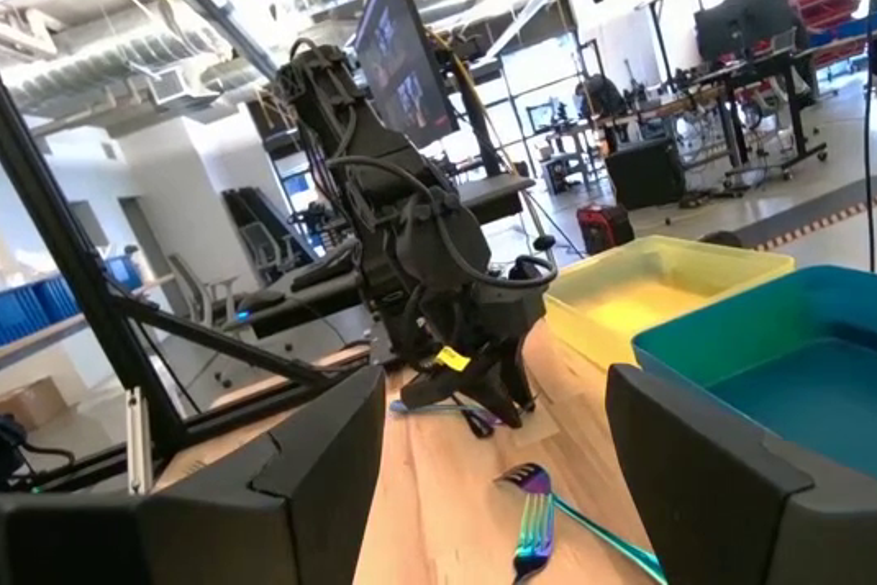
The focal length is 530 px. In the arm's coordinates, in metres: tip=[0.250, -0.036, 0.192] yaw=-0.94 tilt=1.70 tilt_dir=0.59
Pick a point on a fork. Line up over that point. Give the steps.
Fork: at (530, 477)
Spot straight below the gripper: below the picture
Gap right in the picture ≈ -0.011 m
Gap up in the picture ≈ 0.272 m
Picture right, in the arm's axes = (cos(yaw), sin(yaw)) = (cos(-0.94), sin(-0.94)) = (0.590, -0.808)
Picture up, in the arm's axes = (-sin(yaw), cos(yaw)) = (0.808, 0.590)
Move = gap right × picture right + gap up × picture up = -0.011 × (0.590, -0.808) + 0.272 × (0.808, 0.590) = (0.213, 0.169) m
Goal = tip + move = (0.250, -0.036) + (0.213, 0.169) = (0.463, 0.133) m
Length of the move = √(0.213² + 0.169²) = 0.272 m
Lined up before moving (within 0.02 m)? 0.272 ≥ 0.02, so no
